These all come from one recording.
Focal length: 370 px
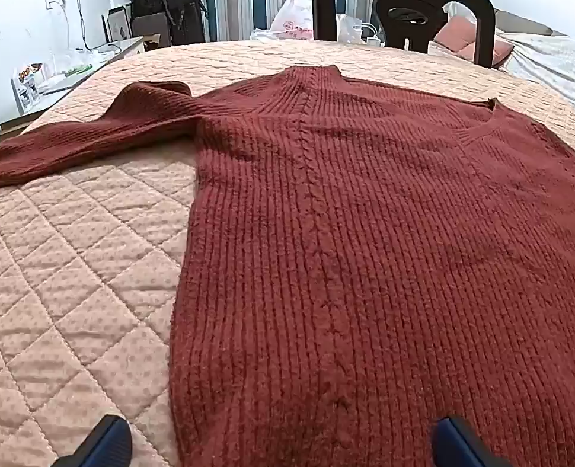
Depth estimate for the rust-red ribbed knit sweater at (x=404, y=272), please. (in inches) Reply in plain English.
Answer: 5.7 in, roughly.
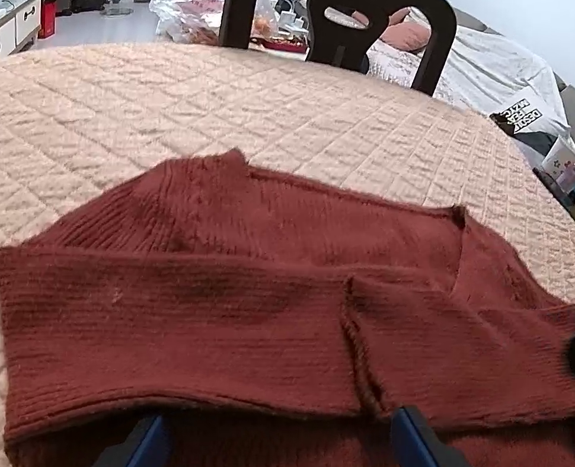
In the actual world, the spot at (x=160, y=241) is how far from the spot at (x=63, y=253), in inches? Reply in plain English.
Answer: It's about 1.8 in.
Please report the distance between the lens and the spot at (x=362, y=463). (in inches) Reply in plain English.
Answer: The spot at (x=362, y=463) sits about 4.9 in away.
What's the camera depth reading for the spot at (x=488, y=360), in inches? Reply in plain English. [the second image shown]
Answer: 7.2 in.
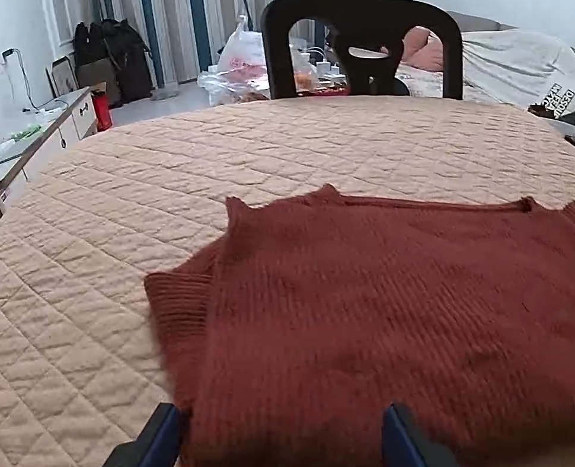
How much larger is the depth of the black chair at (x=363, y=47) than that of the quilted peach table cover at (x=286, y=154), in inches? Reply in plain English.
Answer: Something like 9.7 in.
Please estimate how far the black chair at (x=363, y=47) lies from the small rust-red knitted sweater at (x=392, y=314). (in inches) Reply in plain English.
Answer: Around 23.5 in, point to point.
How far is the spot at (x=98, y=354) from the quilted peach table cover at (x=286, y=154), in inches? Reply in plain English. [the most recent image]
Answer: 10.1 in
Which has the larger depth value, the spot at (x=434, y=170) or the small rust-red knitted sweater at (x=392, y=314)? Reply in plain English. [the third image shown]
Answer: Probably the spot at (x=434, y=170).
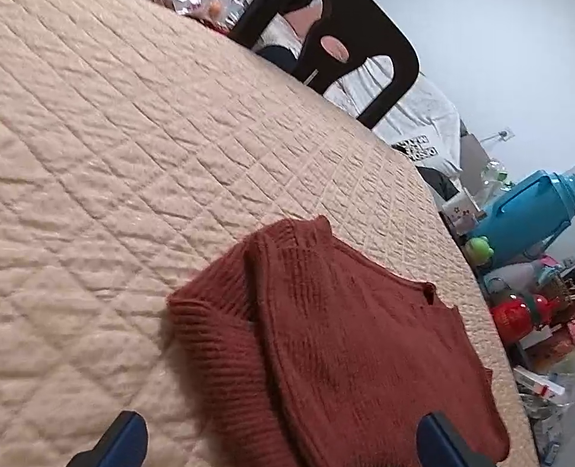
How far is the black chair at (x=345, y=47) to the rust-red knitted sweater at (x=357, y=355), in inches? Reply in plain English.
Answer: Straight line: 23.3 in.
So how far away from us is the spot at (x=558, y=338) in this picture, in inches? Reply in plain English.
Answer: The spot at (x=558, y=338) sits about 28.2 in away.
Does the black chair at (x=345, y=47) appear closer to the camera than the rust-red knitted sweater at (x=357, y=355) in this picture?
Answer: Nope
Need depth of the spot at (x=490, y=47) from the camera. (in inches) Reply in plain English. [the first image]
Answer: I'd say 24.8 in.
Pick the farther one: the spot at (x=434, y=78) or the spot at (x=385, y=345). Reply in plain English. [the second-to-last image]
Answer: The spot at (x=434, y=78) is farther.
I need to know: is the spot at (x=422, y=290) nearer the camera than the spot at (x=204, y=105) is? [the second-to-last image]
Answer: Yep
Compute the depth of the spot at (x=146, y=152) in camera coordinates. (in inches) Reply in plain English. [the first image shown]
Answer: 9.3 in, roughly.
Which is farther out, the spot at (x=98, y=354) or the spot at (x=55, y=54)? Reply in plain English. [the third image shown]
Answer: I think the spot at (x=55, y=54).
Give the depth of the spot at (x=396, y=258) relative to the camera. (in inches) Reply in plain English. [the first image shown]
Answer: Somewhere near 6.0 in.
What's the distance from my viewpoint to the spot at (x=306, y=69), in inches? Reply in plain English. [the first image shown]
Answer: Its depth is about 13.3 in.
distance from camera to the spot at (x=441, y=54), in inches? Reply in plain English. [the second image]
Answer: 22.2 in or so.
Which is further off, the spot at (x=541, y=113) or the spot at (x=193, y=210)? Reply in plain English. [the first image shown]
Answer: The spot at (x=541, y=113), I'd say.
